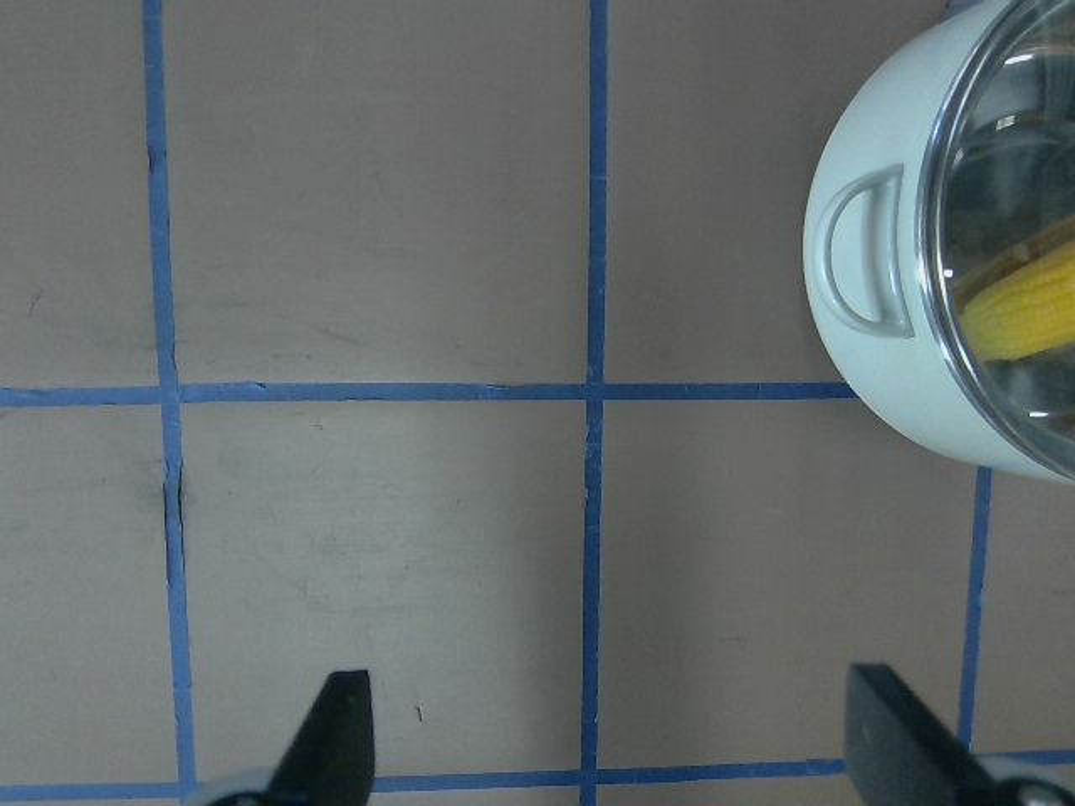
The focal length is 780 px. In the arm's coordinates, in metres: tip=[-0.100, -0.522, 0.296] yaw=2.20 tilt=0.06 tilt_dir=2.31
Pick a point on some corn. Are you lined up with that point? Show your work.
Corn: pixel (1020, 318)
Where the gripper would land: (534, 454)
Offset right in the image ~ 0.232 m
Offset up in the image ~ 0.075 m
Image right, in the arm's axes = (cos(yaw), sin(yaw)) = (cos(2.20), sin(2.20)) = (-0.589, 0.808)
Image up, in the arm's axes = (-sin(yaw), cos(yaw)) = (-0.808, -0.589)
Move = offset right * image right + offset up * image up = 0.232 * (-0.589, 0.808) + 0.075 * (-0.808, -0.589) = (-0.197, 0.143) m
Goal = tip + move = (-0.100, -0.522) + (-0.197, 0.143) = (-0.297, -0.379) m
Length of the move = sqrt((-0.197)**2 + 0.143**2) = 0.243 m
Lined up (within 0.02 m)? 0.243 >= 0.02, so no
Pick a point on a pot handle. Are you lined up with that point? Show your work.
Pot handle: pixel (882, 183)
Where the gripper would land: (534, 454)
Offset right in the image ~ 0.144 m
Offset up in the image ~ 0.133 m
Image right, in the arm's axes = (cos(yaw), sin(yaw)) = (cos(2.20), sin(2.20)) = (-0.589, 0.808)
Image up, in the arm's axes = (-sin(yaw), cos(yaw)) = (-0.808, -0.589)
Move = offset right * image right + offset up * image up = 0.144 * (-0.589, 0.808) + 0.133 * (-0.808, -0.589) = (-0.192, 0.038) m
Goal = tip + move = (-0.100, -0.522) + (-0.192, 0.038) = (-0.292, -0.484) m
Length of the move = sqrt((-0.192)**2 + 0.038**2) = 0.196 m
Lined up (within 0.02 m)? 0.196 >= 0.02, so no
